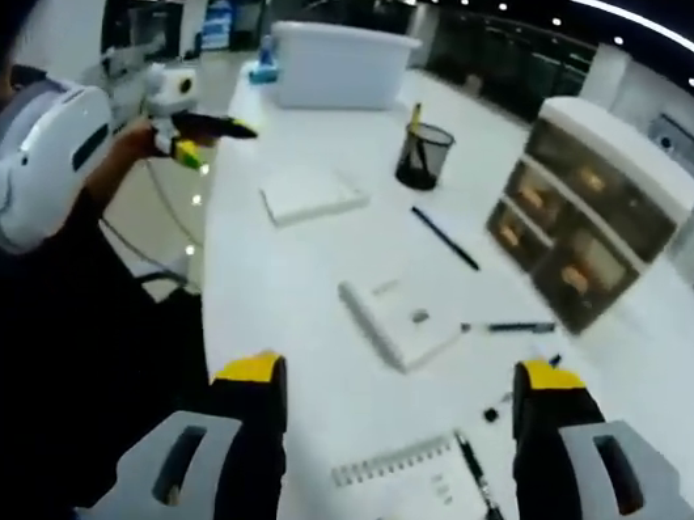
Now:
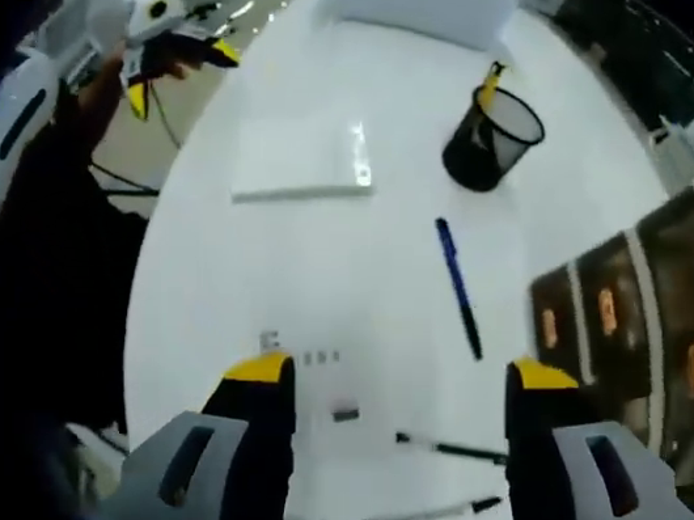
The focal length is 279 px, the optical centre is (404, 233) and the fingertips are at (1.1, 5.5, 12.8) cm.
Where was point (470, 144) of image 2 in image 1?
[411, 166]
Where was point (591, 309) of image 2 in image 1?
[527, 208]
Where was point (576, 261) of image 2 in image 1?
[504, 192]
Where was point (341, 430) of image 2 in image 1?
[422, 330]
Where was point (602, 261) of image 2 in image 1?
[519, 183]
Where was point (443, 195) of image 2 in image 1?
[407, 196]
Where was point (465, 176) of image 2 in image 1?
[414, 183]
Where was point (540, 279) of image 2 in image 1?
[489, 218]
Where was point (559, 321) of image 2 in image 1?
[515, 230]
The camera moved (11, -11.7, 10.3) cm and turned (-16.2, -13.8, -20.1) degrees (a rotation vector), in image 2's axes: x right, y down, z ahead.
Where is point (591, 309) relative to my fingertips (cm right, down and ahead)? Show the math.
Match in image 1: (527, 208)
Lens distortion: too large to triangulate
Estimated depth ≈ 18.6 cm
Right of the camera ≈ 15.4 cm
Down from the camera ≈ 6.3 cm
From the fingertips = (right, down, depth) - fingertips = (15.4, 6.3, 18.6) - (1.1, 5.5, 12.8) = (14.3, 0.8, 5.8) cm
Would closing now pinch that exact spot? no
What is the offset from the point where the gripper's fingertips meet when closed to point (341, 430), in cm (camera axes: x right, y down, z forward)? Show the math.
Match in image 1: (422, 330)
Lens distortion: too large to triangulate
Estimated depth ≈ 16.8 cm
Right of the camera ≈ -4.8 cm
Down from the camera ≈ 14.8 cm
From the fingertips = (right, down, depth) - fingertips = (-4.8, 14.8, 16.8) - (1.1, 5.5, 12.8) = (-5.9, 9.3, 4.0) cm
Would closing now pinch that exact spot? no
